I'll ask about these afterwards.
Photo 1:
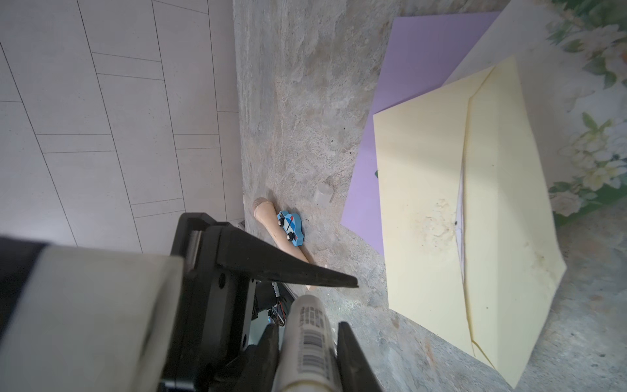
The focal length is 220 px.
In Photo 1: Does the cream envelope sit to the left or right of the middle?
Right
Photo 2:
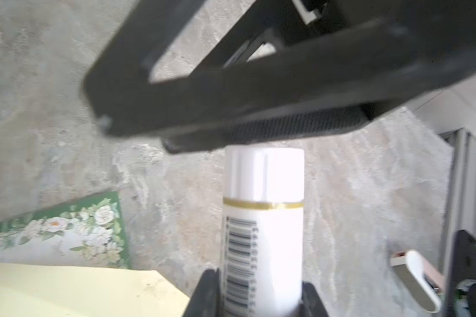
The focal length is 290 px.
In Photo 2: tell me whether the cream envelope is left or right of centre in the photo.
Left
